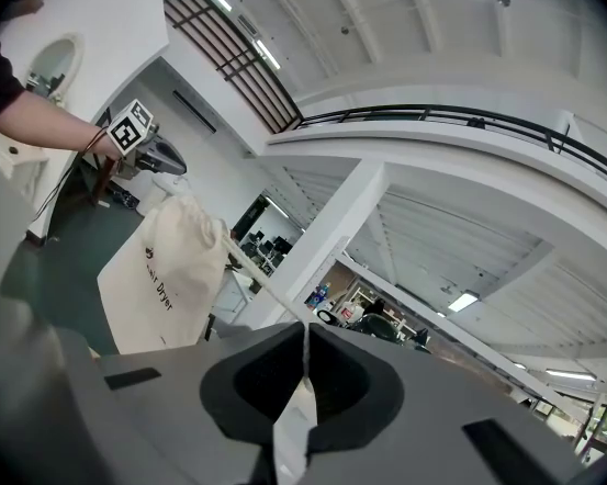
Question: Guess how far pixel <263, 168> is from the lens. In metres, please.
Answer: Approx. 4.005 metres.

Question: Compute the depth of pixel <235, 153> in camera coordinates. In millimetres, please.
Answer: Approx. 3510 millimetres.

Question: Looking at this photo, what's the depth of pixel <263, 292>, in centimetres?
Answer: Approx. 116.8 centimetres.

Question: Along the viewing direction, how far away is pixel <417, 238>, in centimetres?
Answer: Approx. 207.6 centimetres.

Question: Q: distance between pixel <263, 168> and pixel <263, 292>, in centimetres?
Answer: Approx. 368.5 centimetres.

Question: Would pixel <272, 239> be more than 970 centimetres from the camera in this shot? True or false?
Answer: False.

